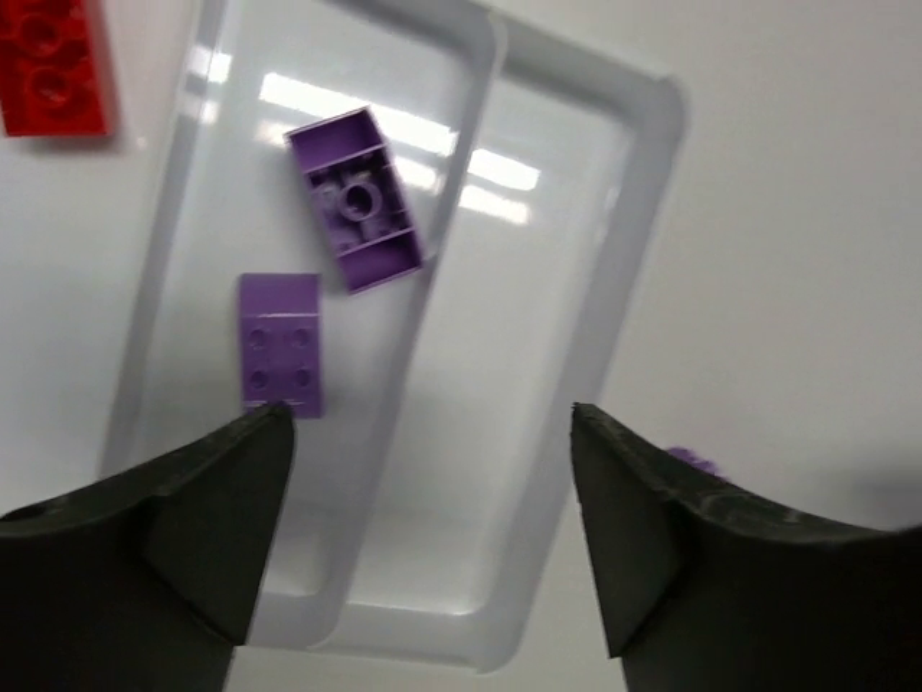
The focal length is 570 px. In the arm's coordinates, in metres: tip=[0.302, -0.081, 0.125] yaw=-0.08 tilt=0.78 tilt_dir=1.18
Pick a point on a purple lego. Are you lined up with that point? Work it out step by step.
Purple lego: pixel (340, 152)
Spot straight below the gripper: (369, 353)
Gap right in the image ~ -0.014 m
Gap up in the image ~ 0.079 m
Image right, in the arm's axes = (cos(yaw), sin(yaw)) = (cos(-0.08), sin(-0.08)) = (0.997, -0.080)
Image up, in the arm's axes = (-sin(yaw), cos(yaw)) = (0.080, 0.997)
Move = gap right * image right + gap up * image up = -0.014 * (0.997, -0.080) + 0.079 * (0.080, 0.997) = (-0.008, 0.080) m
New position = tip + move = (0.302, -0.081) + (-0.008, 0.080) = (0.294, -0.001) m
Distance to move = sqrt((-0.008)**2 + 0.080**2) = 0.080 m
Lined up (within 0.02 m)? 0.080 >= 0.02, so no
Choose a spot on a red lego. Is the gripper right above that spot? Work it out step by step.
Red lego: pixel (55, 82)
Spot straight below the gripper: (369, 353)
Gap right in the image ~ -0.108 m
Gap up in the image ~ 0.101 m
Image right, in the arm's axes = (cos(yaw), sin(yaw)) = (cos(-0.08), sin(-0.08)) = (0.997, -0.080)
Image up, in the arm's axes = (-sin(yaw), cos(yaw)) = (0.080, 0.997)
Move = gap right * image right + gap up * image up = -0.108 * (0.997, -0.080) + 0.101 * (0.080, 0.997) = (-0.100, 0.109) m
New position = tip + move = (0.302, -0.081) + (-0.100, 0.109) = (0.202, 0.028) m
Distance to move = sqrt((-0.100)**2 + 0.109**2) = 0.148 m
Lined up (within 0.02 m)? 0.148 >= 0.02, so no
